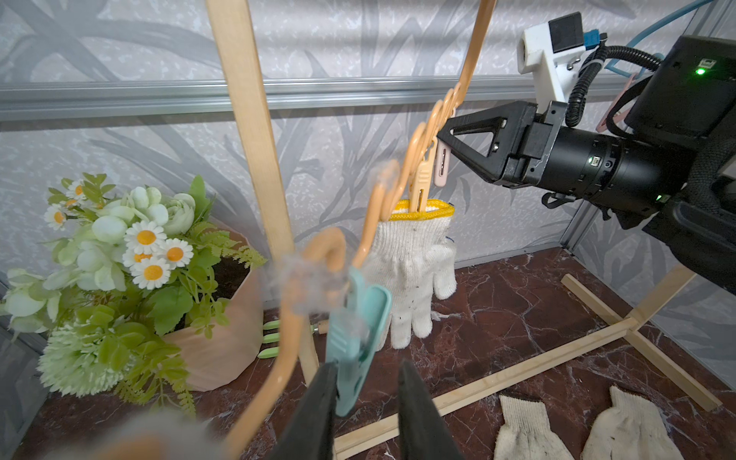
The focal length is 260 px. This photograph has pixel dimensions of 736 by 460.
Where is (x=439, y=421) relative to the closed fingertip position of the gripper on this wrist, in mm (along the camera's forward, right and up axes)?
(-28, 19, 3)

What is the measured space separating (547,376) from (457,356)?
0.155 m

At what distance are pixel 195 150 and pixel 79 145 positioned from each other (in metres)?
0.129

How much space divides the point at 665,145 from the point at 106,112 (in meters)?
0.540

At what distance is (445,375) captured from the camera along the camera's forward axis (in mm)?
449

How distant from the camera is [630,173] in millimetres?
218

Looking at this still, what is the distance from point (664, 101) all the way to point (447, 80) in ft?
0.848

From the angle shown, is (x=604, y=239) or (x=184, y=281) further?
(x=604, y=239)

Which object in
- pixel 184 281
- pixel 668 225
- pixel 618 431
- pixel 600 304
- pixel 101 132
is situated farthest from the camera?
pixel 600 304

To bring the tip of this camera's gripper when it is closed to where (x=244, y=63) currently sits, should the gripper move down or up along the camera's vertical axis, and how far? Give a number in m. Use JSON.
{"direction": "up", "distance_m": 0.100}

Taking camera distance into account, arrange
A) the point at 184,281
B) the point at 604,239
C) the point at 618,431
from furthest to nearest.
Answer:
the point at 604,239
the point at 618,431
the point at 184,281

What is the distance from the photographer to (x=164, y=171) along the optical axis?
375mm

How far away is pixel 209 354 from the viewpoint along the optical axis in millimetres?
347

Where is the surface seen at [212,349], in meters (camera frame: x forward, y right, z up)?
(0.345, -0.206, -0.151)

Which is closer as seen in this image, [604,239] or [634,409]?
[634,409]

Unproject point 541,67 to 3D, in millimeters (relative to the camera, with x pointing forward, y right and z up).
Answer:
(243, 165, 142)

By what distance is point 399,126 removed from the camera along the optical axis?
1.444ft

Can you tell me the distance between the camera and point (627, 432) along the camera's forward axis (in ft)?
1.263

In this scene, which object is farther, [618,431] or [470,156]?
[618,431]

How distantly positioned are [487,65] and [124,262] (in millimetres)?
521

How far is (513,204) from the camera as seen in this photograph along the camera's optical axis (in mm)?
631

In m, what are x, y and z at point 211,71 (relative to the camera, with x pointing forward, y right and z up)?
(0.327, -0.197, 0.187)

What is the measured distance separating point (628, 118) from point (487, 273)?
1.509 feet

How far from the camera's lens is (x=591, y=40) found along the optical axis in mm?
234

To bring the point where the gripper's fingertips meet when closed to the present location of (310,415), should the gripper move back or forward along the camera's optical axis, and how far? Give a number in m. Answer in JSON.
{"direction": "back", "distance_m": 0.026}

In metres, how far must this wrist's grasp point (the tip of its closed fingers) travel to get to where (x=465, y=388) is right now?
0.375

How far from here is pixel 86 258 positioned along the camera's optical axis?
0.640ft
